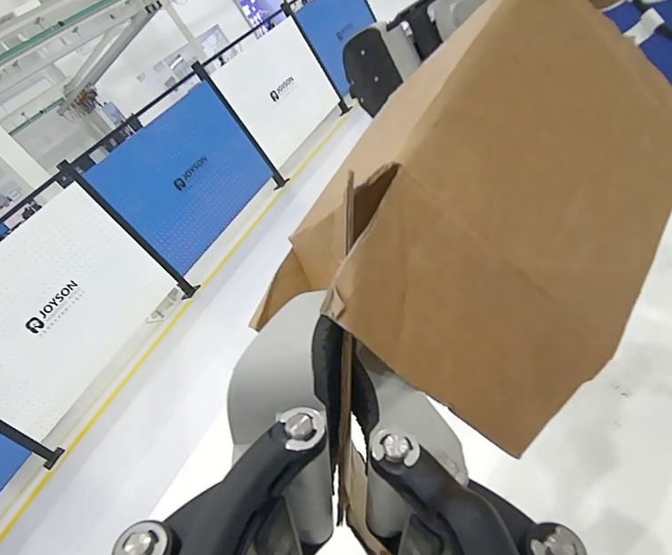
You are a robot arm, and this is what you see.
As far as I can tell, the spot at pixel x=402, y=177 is 0.10 m from the camera.
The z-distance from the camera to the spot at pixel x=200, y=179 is 3.38 m.
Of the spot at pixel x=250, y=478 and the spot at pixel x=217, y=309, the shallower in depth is the spot at pixel x=250, y=478.
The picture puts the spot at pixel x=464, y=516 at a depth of 0.07 m.
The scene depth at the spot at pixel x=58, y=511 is 1.95 m.
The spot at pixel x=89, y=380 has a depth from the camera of 2.59 m.
